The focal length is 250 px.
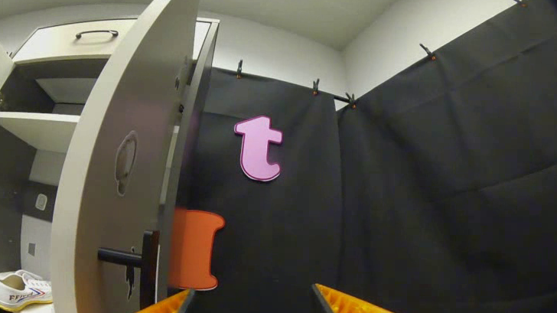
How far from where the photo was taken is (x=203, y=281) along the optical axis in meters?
0.655

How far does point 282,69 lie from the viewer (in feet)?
5.862

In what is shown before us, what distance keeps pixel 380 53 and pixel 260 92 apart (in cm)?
111.3

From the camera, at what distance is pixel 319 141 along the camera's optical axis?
1020mm

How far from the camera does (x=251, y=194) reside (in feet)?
2.728

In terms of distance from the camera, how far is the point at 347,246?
0.840 m

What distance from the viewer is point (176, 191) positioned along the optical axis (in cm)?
34.6

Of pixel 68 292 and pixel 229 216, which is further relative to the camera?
pixel 229 216

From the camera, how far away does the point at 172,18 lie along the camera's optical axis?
7.50 inches

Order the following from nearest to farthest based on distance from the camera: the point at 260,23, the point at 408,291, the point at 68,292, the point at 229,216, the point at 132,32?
the point at 68,292 < the point at 132,32 < the point at 408,291 < the point at 229,216 < the point at 260,23

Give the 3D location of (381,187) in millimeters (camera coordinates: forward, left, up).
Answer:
(817, -371, -117)

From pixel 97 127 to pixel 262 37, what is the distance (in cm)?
210.1

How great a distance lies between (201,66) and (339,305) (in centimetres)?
45.6

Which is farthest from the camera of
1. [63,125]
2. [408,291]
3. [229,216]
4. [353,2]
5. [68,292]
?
[353,2]

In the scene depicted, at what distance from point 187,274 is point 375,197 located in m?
0.703

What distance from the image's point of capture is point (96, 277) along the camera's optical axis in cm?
10.2

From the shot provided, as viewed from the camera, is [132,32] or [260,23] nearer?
[132,32]

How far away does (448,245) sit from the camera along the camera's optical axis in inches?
20.48

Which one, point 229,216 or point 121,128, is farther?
point 229,216

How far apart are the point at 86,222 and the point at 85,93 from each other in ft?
2.134

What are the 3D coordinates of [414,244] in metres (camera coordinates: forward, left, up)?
(0.620, -0.424, -0.289)

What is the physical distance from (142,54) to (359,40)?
84.21 inches

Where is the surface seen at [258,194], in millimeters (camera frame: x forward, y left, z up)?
(841, 67, -151)
